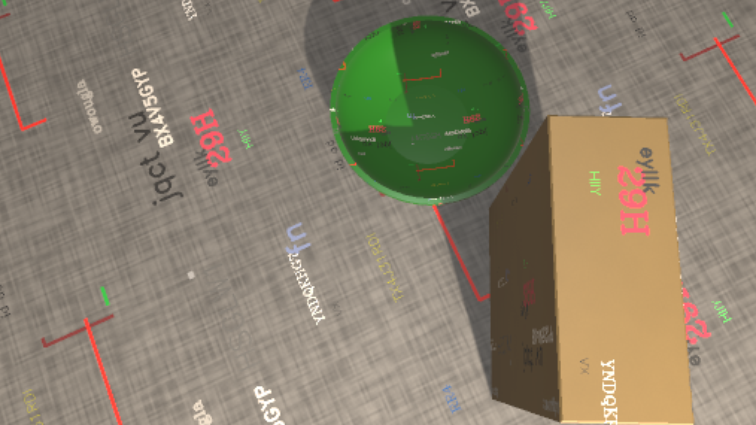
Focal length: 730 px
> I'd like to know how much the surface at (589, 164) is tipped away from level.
0 degrees
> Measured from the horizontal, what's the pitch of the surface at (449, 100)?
2 degrees
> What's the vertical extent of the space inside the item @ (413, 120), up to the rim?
3 cm
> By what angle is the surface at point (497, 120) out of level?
36 degrees
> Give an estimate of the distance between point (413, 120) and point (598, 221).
22 cm
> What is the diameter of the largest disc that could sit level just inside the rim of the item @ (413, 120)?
12 cm
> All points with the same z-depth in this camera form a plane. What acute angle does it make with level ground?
11 degrees
